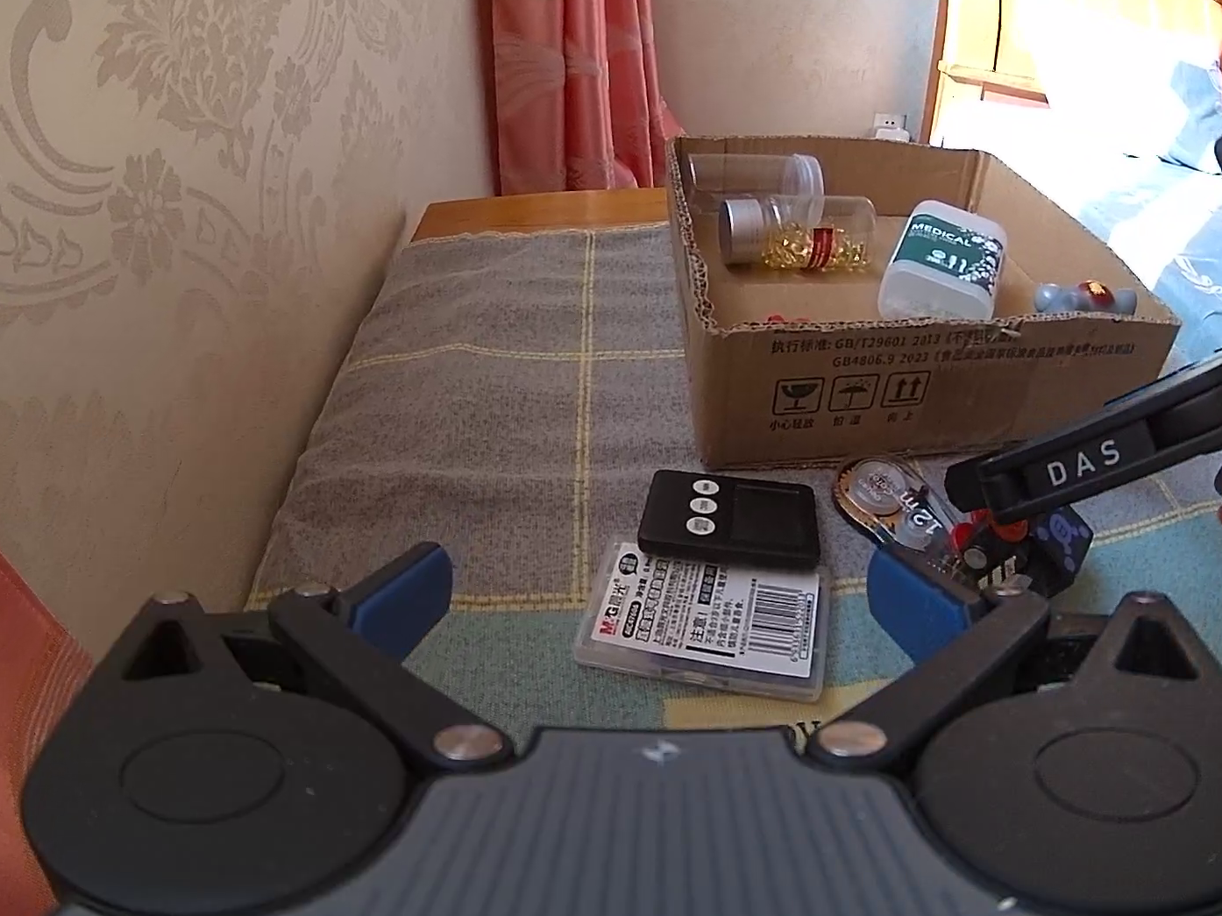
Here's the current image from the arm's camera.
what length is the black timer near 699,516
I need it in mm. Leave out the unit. 68
